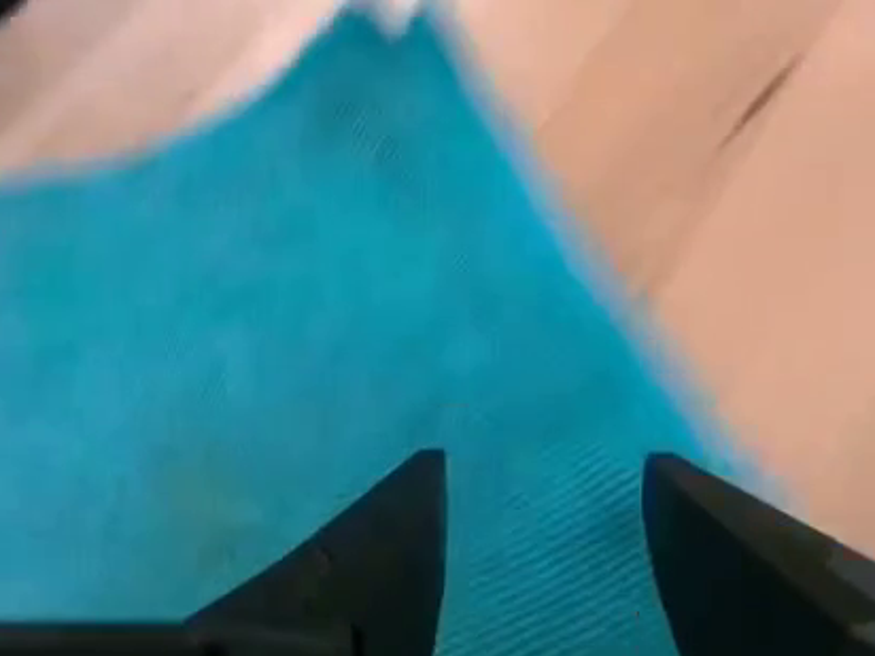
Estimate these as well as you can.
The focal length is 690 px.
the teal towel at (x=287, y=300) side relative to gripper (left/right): left
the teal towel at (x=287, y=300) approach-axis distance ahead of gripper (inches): 2
